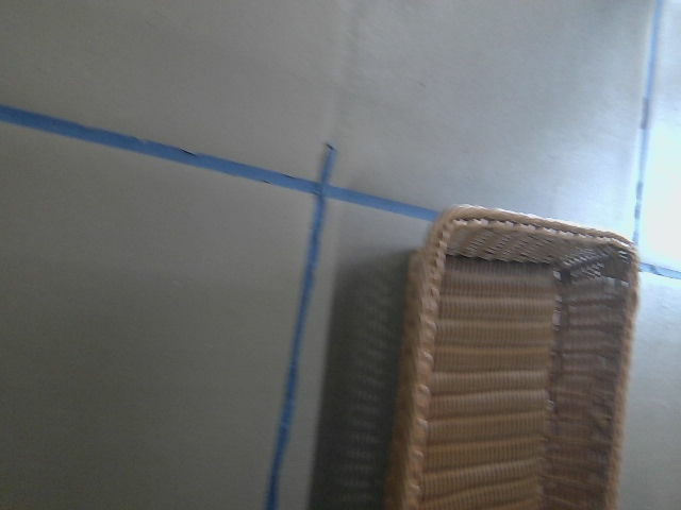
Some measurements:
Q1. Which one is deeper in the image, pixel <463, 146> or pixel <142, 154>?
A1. Pixel <463, 146>.

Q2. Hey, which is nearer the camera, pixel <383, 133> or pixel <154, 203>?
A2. Pixel <154, 203>.

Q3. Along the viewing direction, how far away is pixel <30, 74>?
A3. Roughly 0.292 meters.

